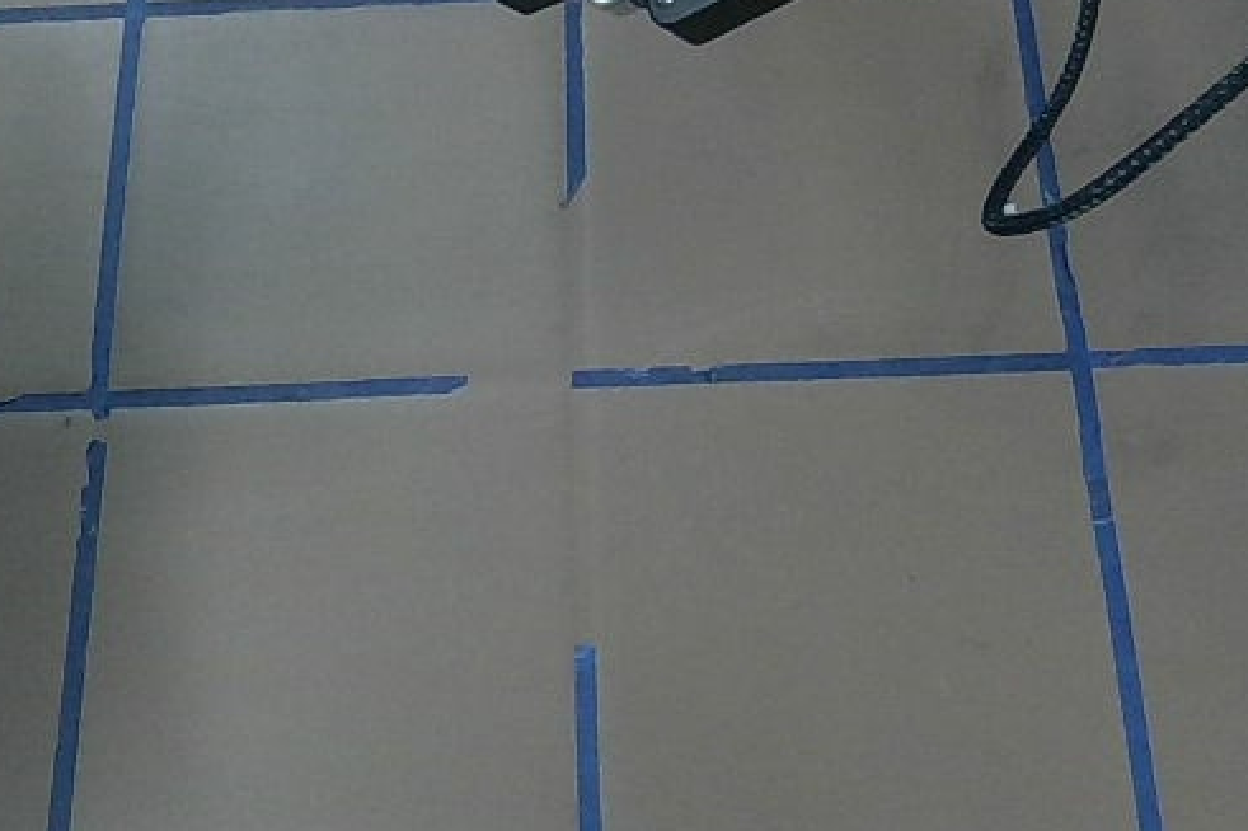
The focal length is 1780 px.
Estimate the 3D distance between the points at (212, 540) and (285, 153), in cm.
22.0
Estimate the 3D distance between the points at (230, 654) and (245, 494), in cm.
8.2
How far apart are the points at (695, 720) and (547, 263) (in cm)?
24.9
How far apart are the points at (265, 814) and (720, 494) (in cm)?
26.0
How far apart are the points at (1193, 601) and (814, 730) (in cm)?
18.9
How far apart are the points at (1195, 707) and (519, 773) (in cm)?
30.6
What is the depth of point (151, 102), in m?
0.970
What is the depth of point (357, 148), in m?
0.948
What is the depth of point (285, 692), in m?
0.829
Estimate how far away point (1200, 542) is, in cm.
83.4
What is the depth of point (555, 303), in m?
0.905
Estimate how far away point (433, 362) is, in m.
0.895
